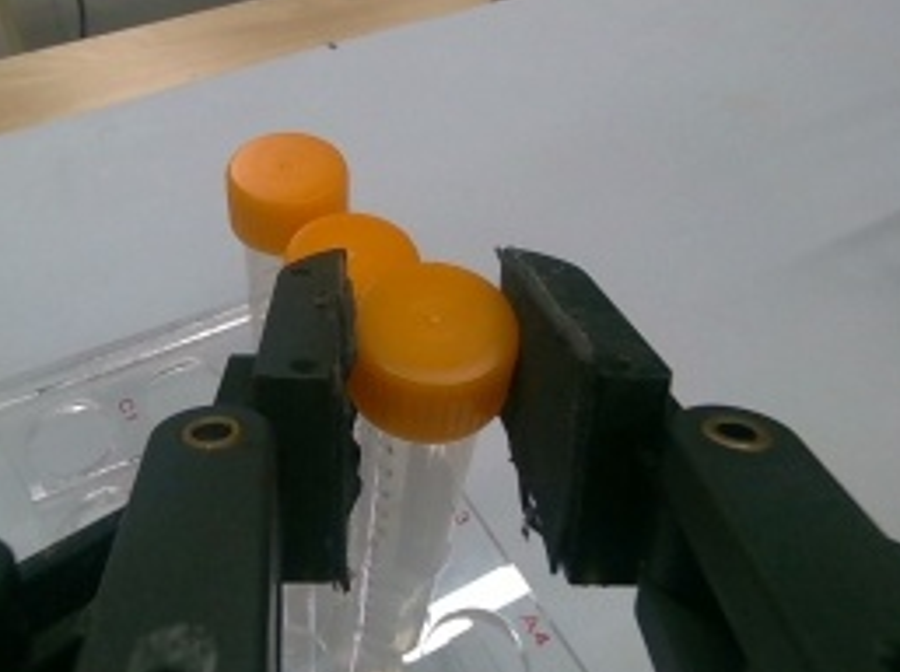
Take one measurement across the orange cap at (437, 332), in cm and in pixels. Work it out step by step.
True size: about 2.3 cm
Endpoints: (424, 443), (445, 269)
Size in the image = sqrt((445 - 424)^2 + (443 - 269)^2) = 175 px
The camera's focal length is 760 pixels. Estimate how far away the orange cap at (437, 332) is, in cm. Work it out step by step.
Distance = focal length * true size / size in the image = 760 * 2.3 / 175 = 10.0 cm
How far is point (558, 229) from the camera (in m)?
0.299
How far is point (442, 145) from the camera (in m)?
0.335
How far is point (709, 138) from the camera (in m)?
0.343
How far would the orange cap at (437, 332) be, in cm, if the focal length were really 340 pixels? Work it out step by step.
Distance = focal length * true size / size in the image = 340 * 2.3 / 175 = 4.5 cm
